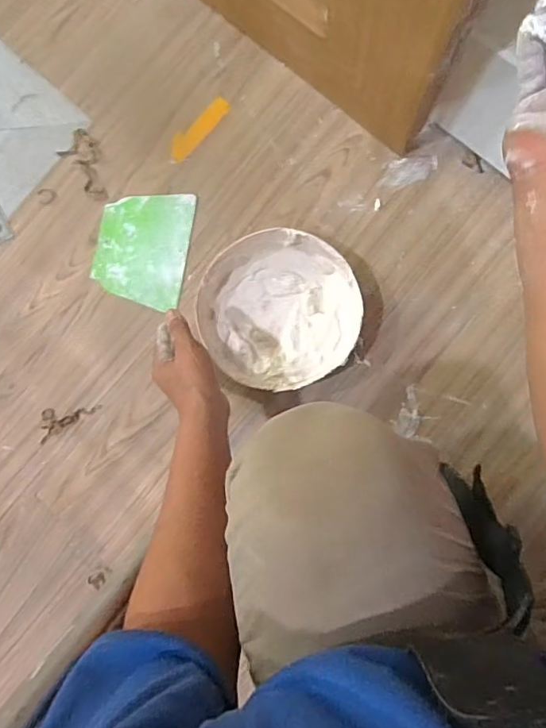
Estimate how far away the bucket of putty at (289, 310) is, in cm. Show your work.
Edges: (195, 310), (364, 310)
Physical span ≈ 22.4 cm
Span in pixels = 364 - 195 = 169 px
Focal length ≈ 510 px
Distance = focal length · physical span / span in pixels = 510 · 22.4 / 169 = 67.6 cm
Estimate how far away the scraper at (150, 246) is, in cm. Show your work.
Edges: (179, 194), (157, 312)
Physical span ≈ 17.1 cm
Span in pixels = √((179 - 157)² + (312 - 194)²) = 120 px
Distance = focal length · physical span / span in pixels = 510 · 17.1 / 120 = 72.7 cm
